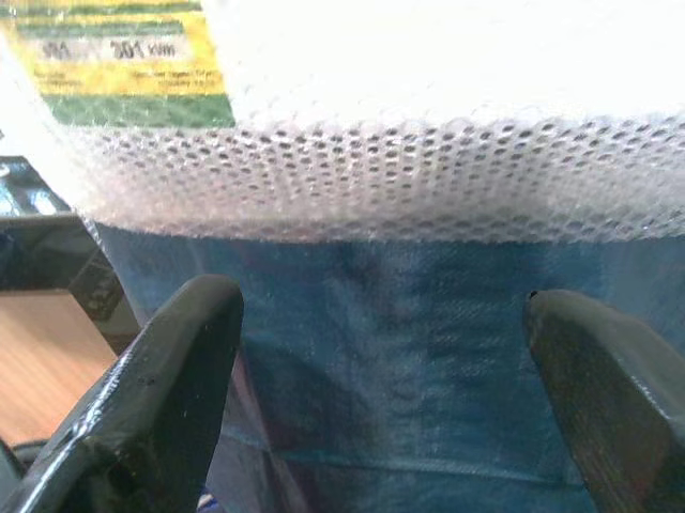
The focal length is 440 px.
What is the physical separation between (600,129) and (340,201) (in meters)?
0.11

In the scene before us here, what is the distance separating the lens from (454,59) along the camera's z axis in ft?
0.48

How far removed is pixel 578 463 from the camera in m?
0.08

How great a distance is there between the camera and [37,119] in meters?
0.18

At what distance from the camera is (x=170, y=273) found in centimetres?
25.9

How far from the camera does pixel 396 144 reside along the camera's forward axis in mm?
172

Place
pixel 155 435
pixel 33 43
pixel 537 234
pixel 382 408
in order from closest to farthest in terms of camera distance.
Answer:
pixel 155 435
pixel 33 43
pixel 537 234
pixel 382 408

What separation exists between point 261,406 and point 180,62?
246 mm

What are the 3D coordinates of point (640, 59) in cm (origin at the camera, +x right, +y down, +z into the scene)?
(9.8, -6.5, 14.3)

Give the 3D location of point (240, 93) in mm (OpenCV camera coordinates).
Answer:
(-39, -60, 161)

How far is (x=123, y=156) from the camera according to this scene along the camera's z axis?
192 mm

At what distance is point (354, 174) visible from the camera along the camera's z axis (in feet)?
0.61

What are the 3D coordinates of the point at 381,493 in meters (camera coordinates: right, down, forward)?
(0.030, 0.199, 0.358)

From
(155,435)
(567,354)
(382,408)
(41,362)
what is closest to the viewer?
(155,435)

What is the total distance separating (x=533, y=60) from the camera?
14.4 cm

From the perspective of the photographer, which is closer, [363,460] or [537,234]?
[537,234]

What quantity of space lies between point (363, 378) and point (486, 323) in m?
0.09

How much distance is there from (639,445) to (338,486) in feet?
1.13

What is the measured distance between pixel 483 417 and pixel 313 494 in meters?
0.17

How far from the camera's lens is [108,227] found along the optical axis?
0.798ft

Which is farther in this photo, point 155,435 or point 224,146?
point 224,146

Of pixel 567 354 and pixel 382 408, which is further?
pixel 382 408

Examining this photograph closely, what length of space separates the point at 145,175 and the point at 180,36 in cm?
7.3
